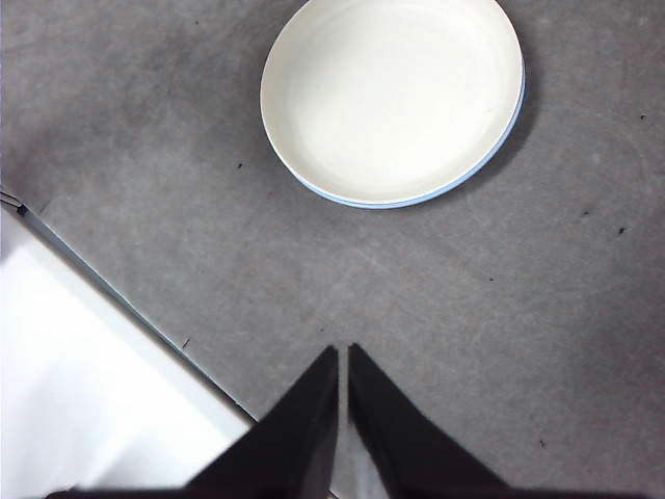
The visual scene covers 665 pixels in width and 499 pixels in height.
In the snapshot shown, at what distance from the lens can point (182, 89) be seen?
1.514ft

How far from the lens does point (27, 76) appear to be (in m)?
0.531

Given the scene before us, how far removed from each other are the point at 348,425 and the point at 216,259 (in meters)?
0.172

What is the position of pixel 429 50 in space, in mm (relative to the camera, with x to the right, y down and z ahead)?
(74, -164, 391)

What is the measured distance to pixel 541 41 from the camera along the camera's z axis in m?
0.374

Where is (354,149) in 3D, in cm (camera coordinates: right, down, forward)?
(1.1, -8.1, 38.2)

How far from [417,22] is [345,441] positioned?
34.0cm

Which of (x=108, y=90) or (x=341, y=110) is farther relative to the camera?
(x=108, y=90)

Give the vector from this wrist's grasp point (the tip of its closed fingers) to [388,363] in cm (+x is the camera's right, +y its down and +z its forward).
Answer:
(3.2, 5.2, 20.6)

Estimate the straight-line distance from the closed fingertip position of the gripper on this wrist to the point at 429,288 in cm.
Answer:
22.3

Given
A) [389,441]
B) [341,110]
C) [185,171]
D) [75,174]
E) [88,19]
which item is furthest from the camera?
[88,19]

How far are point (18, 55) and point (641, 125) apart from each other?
64.4 cm

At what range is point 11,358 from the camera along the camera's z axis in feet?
1.369

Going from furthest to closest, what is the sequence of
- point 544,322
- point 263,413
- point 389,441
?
point 263,413 > point 544,322 > point 389,441

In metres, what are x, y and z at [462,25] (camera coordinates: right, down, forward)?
(0.099, -0.180, 0.381)

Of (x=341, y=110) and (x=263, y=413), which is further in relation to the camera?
(x=341, y=110)

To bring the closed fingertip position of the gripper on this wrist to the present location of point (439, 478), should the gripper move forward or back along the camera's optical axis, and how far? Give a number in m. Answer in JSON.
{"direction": "back", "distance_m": 0.055}

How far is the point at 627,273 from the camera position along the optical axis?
12.00 inches

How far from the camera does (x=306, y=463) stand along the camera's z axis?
75 mm

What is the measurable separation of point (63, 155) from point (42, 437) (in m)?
0.269

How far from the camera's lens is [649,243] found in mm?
306

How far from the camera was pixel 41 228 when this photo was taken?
459mm

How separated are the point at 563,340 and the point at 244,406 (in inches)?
8.93

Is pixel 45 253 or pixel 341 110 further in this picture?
pixel 45 253

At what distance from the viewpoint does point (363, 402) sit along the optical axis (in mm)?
92

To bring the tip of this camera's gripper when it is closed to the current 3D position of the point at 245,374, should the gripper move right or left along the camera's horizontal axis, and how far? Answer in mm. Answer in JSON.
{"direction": "left", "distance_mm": 73}

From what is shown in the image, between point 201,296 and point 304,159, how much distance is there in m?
0.141
